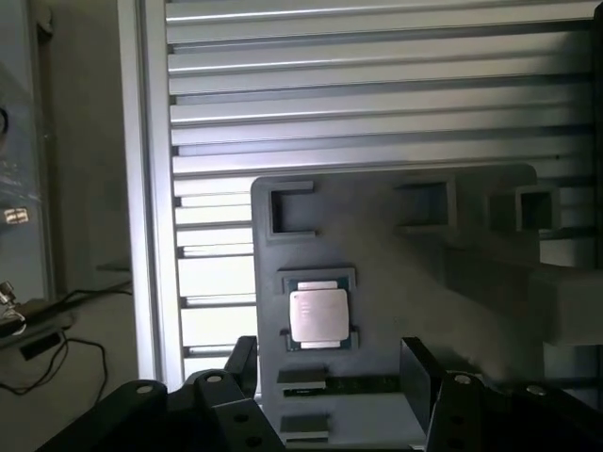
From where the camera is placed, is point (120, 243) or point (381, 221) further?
point (120, 243)

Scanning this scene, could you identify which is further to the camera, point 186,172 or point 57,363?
point 57,363

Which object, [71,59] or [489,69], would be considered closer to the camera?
[489,69]

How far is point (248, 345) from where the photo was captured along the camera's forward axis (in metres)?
0.131

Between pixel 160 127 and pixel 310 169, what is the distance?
0.121 meters

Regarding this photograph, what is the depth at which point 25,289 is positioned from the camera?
1.008 m

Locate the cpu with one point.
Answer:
(319, 315)

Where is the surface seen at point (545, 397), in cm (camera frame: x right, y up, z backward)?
(6.0, -4.1, -9.0)

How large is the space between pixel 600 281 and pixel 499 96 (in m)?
0.190

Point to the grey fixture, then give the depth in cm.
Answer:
(396, 283), 27.8 cm

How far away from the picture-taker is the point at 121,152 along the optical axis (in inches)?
43.21

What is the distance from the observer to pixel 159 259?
29.0 centimetres

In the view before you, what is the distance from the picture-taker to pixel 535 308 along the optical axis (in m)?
0.152

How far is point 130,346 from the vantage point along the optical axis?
1.124m

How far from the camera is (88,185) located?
1.102 metres

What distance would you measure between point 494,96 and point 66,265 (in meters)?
1.207

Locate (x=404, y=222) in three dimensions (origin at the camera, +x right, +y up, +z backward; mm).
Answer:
(77, 6, -277)

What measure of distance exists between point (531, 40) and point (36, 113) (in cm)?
117.8

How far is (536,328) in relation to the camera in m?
0.151

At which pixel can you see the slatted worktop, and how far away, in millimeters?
[377, 94], 282 millimeters
